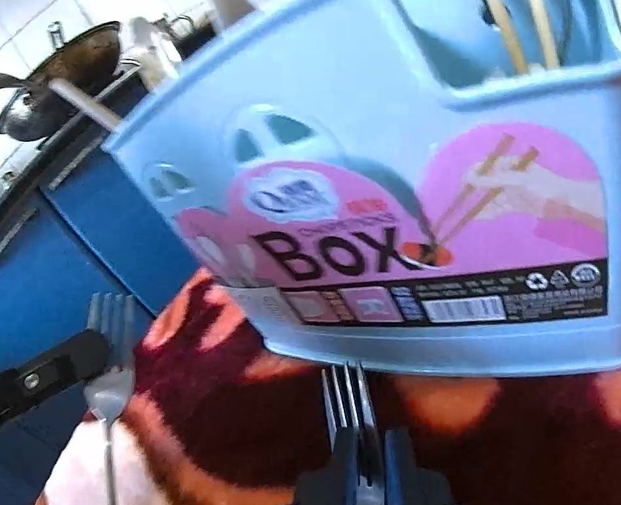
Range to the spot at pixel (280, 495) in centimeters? 13.3
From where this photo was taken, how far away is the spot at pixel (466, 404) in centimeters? 12.8
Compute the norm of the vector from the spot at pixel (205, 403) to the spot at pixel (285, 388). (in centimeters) 5.3
